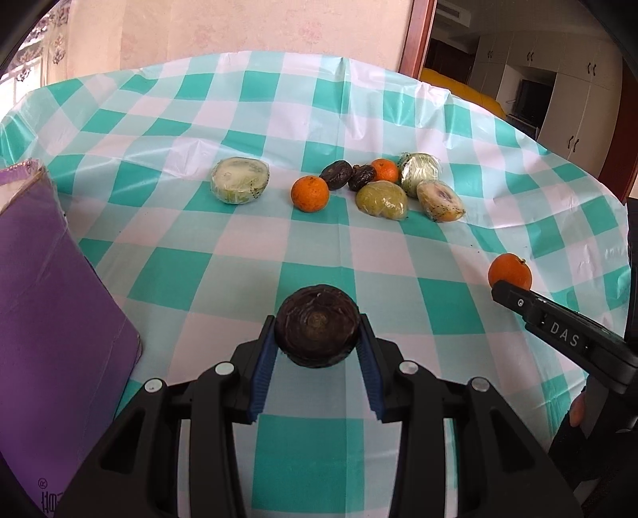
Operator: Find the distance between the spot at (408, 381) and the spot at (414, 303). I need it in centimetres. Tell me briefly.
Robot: Taking depth into account, the spot at (408, 381) and the spot at (414, 303) are 11.9 cm apart.
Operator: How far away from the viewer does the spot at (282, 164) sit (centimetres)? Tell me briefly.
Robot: Measured from the camera, the spot at (282, 164) is 30.8 cm away.
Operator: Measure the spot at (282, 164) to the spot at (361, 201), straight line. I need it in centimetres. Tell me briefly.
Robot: The spot at (361, 201) lies at a distance from the spot at (282, 164) of about 12.6 cm.
